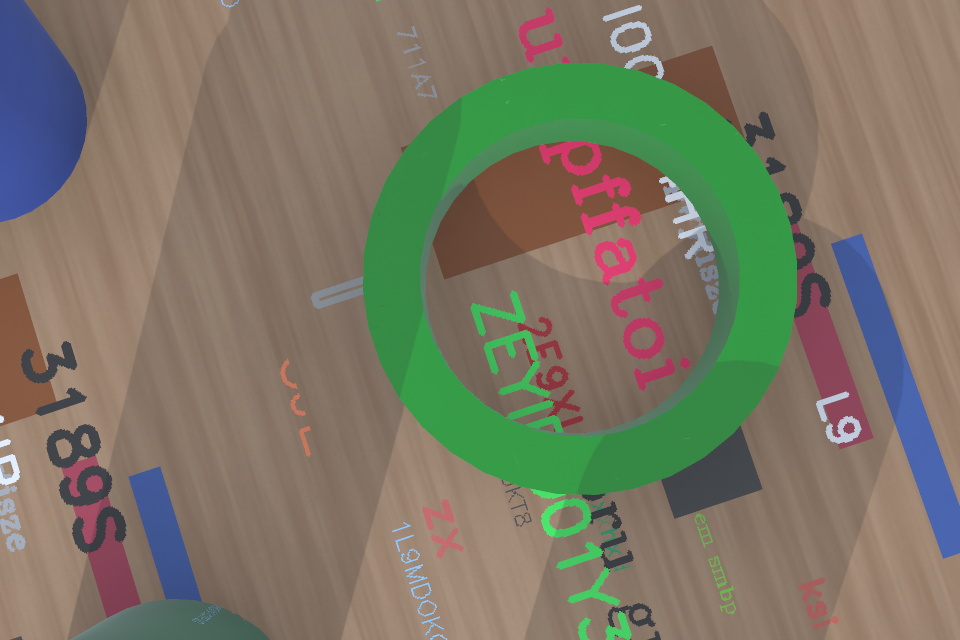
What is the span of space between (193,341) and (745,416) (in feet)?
0.459

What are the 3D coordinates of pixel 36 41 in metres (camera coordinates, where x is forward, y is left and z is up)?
(0.245, 0.098, 0.062)

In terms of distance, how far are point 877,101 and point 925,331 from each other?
6.1 centimetres

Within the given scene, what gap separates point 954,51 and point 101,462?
0.246 meters

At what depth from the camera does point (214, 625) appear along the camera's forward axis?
25.9 centimetres

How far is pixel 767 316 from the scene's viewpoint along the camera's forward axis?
0.861ft

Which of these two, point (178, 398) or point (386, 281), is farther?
point (178, 398)

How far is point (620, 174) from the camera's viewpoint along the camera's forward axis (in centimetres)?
28.9

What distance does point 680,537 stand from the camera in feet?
0.927

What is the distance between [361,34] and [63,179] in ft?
0.282

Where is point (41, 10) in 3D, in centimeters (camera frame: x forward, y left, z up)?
(29.3, 11.6, 8.2)

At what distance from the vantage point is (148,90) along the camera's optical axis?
29.1 cm

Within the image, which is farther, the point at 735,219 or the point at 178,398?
the point at 178,398

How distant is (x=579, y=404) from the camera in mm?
285

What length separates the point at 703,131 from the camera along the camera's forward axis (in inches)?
10.45

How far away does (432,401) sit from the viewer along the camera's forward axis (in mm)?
261

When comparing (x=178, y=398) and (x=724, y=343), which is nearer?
(x=724, y=343)

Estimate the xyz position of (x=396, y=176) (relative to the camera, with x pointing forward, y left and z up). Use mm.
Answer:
(265, 20, 34)

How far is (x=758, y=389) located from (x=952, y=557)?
0.073 meters

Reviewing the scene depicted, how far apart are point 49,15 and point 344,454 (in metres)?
0.140

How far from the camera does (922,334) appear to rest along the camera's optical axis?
0.938 feet
